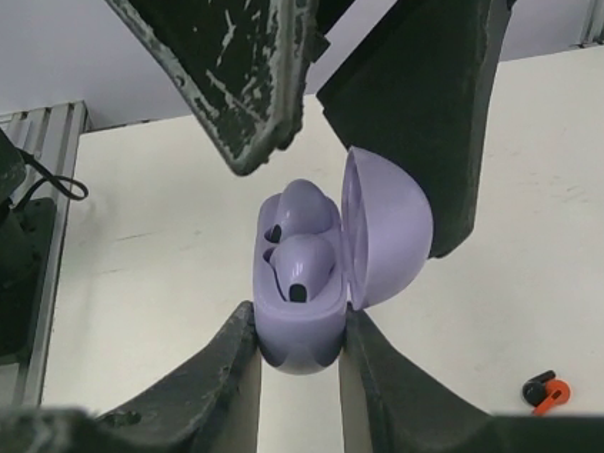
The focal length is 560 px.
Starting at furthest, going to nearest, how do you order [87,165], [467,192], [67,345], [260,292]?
[87,165] > [67,345] > [467,192] > [260,292]

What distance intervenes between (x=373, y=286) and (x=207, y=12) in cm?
5.9

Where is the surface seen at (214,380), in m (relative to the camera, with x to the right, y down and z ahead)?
(-0.014, 0.025, 0.090)

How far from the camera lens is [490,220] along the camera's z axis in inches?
19.50

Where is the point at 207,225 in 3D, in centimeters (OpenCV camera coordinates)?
(-8.8, -0.1, 51.9)

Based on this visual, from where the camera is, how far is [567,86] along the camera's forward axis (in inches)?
26.20

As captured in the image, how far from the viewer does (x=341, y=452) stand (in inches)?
13.53

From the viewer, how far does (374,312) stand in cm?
42.7

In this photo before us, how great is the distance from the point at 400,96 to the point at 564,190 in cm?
42.2

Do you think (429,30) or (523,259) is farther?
(523,259)

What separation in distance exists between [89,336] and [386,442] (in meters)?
0.407

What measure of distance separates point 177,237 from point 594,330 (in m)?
0.352

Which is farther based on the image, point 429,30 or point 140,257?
point 140,257

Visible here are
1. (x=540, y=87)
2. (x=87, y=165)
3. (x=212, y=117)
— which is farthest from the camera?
(x=540, y=87)

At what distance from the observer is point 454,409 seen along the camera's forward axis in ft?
0.257

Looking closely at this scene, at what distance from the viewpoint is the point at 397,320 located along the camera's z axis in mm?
419

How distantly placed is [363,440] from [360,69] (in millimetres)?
116

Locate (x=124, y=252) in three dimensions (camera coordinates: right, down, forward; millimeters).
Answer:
(-159, 24, 500)

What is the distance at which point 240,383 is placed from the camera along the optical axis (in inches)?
3.70

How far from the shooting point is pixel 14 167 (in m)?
0.427

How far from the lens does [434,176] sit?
0.145 metres

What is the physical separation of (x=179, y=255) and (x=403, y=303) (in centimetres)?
20.0
